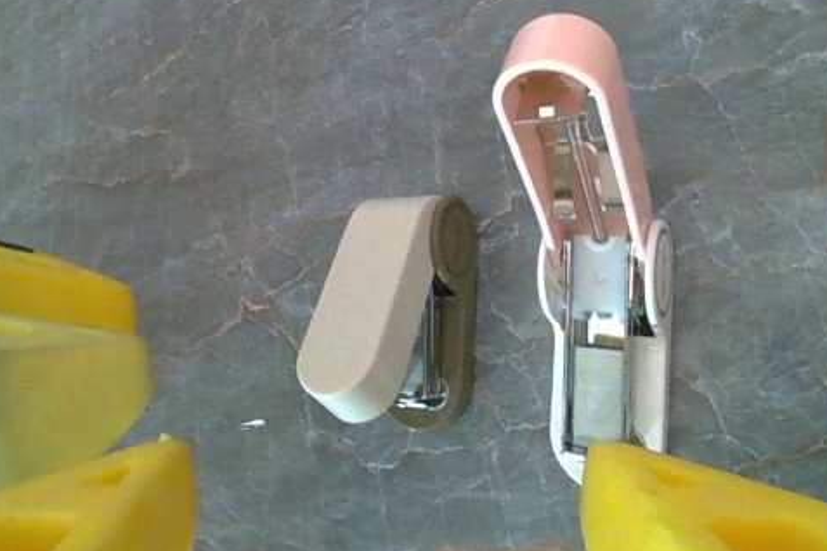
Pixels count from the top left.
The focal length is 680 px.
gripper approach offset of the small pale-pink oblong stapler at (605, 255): 7.1 cm
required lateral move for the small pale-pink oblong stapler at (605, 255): right
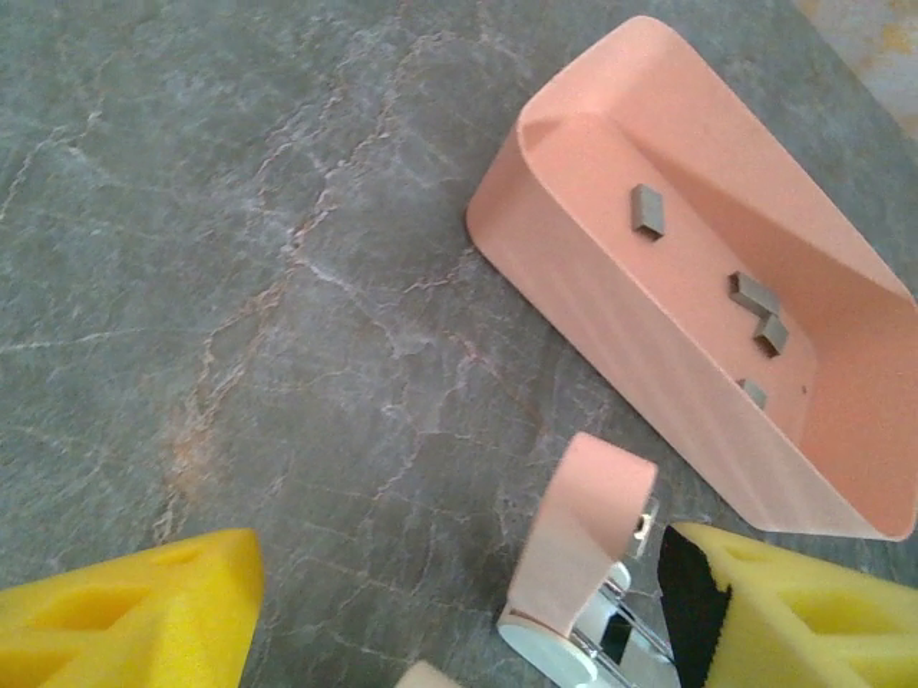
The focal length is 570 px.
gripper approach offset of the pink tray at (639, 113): 20.1 cm
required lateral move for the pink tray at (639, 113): right
